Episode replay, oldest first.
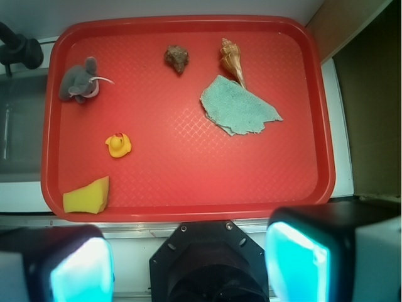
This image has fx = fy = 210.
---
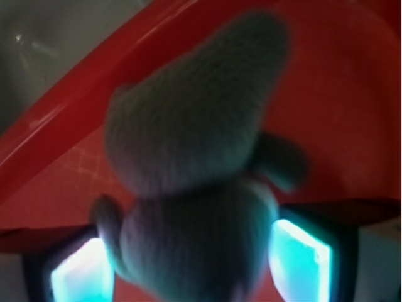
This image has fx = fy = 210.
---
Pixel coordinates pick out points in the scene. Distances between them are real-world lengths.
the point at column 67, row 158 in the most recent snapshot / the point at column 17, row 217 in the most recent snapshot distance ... 5 cm
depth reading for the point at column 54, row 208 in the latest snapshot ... 10 cm
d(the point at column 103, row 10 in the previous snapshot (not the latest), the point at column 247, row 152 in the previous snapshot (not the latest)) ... 30 cm
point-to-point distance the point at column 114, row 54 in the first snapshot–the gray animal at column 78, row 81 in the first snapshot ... 7 cm
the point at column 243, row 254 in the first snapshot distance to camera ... 25 cm
